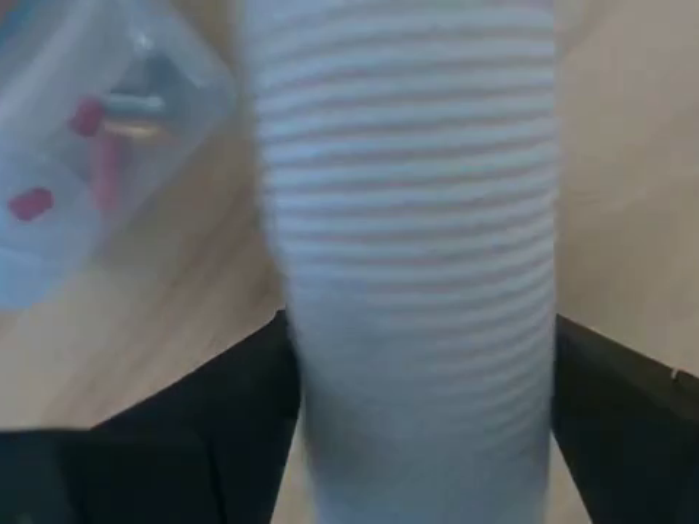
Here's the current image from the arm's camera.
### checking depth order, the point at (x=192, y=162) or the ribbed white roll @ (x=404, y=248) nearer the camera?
The ribbed white roll @ (x=404, y=248).

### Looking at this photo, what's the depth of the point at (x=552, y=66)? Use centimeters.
7.5 cm.

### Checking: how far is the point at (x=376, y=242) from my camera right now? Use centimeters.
7.3 cm.

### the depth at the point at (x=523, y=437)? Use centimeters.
8.5 cm.

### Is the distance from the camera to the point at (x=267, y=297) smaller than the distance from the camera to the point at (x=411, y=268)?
No.

